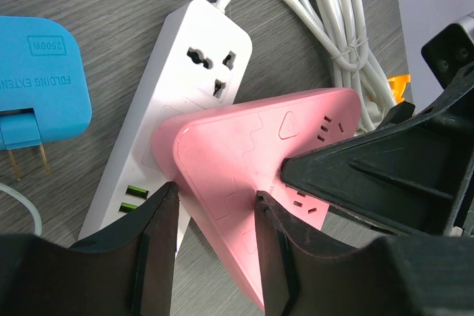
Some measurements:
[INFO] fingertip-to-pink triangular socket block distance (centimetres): 3
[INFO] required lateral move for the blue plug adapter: left
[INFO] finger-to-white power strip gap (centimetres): 8
